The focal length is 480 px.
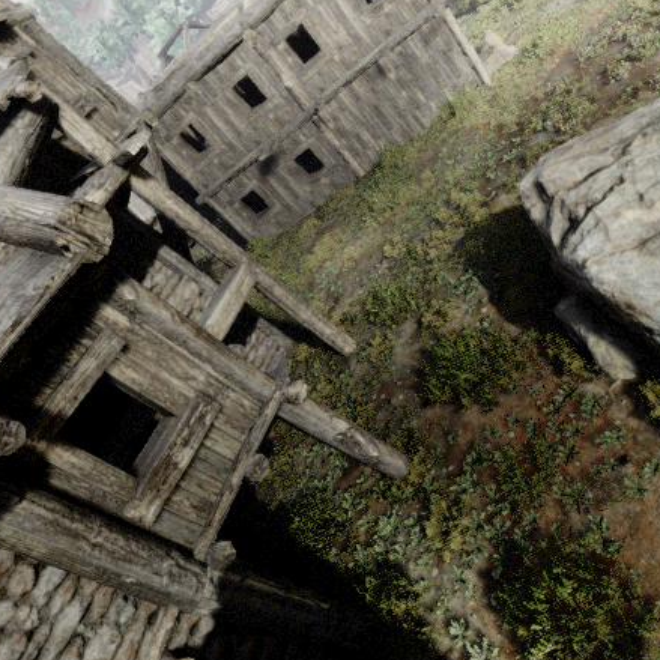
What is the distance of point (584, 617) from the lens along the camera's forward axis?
530 cm

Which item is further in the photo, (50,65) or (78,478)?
(50,65)

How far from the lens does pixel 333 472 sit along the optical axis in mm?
9002

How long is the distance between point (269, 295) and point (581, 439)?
229 inches

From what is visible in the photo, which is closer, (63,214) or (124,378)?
(63,214)

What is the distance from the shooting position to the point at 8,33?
855 cm

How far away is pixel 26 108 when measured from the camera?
259 inches

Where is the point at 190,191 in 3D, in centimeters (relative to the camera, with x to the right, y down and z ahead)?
(-528, -529, 1808)

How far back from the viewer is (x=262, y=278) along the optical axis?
917 centimetres

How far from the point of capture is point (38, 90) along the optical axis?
6420 mm

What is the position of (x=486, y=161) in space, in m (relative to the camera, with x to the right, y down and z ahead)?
(3.88, -4.19, 11.52)

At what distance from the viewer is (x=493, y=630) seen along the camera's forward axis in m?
5.99

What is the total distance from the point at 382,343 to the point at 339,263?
3829 millimetres

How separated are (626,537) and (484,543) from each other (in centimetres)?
170

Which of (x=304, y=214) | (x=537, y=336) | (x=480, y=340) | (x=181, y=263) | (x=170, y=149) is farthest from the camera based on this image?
(x=304, y=214)

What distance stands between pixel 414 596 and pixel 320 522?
7.04ft

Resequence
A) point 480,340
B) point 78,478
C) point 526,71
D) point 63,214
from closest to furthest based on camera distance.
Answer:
point 63,214 → point 78,478 → point 480,340 → point 526,71

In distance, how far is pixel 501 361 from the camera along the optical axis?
7.69 m

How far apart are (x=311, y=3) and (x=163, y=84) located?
6.16m

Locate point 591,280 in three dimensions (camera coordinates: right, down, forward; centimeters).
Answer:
(337, -65, 606)

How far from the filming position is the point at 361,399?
31.7 ft

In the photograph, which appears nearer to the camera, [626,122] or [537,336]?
[626,122]

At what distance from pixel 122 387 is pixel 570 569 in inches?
217
